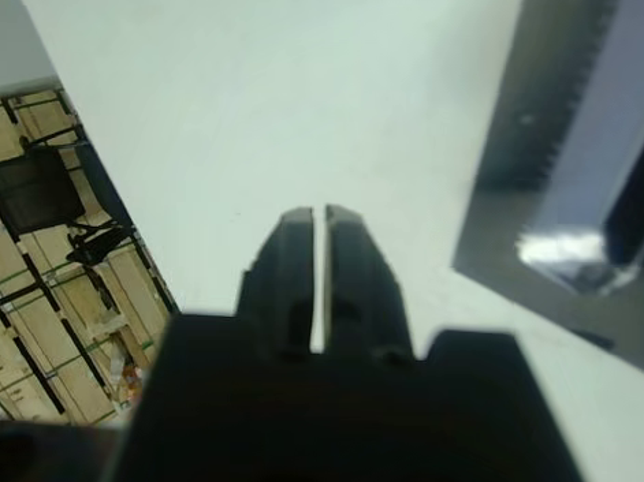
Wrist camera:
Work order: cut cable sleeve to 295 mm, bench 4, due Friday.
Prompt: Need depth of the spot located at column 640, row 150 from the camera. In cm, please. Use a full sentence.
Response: Looking through the camera, the spot located at column 640, row 150 is about 10.2 centimetres away.

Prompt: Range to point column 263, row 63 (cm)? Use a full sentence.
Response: The camera depth at point column 263, row 63 is 19.5 centimetres.

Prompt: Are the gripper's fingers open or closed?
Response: Nearly closed

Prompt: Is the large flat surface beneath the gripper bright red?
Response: No, the surface is white.

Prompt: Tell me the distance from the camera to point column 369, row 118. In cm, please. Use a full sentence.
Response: The estimated depth of point column 369, row 118 from the camera is 16.5 centimetres.

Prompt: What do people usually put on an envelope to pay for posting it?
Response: A postage stamp

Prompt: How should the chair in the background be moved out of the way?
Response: Hold it firmly by its frame or backrest and roll or lift it slowly.

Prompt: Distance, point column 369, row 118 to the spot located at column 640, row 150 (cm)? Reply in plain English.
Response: Straight-line distance, point column 369, row 118 to the spot located at column 640, row 150: 9.1 centimetres.

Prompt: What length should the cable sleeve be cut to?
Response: 295 mm

